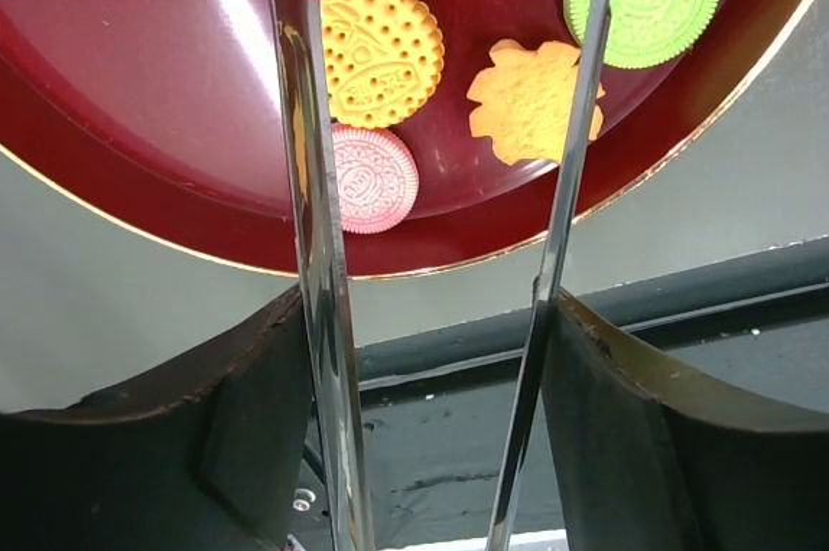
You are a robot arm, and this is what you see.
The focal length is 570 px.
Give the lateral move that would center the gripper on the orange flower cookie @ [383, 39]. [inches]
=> 0.5 left
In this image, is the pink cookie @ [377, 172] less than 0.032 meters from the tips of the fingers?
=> nope
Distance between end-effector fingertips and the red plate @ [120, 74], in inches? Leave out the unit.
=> 5.7
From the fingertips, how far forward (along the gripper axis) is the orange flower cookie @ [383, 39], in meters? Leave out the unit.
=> 0.075
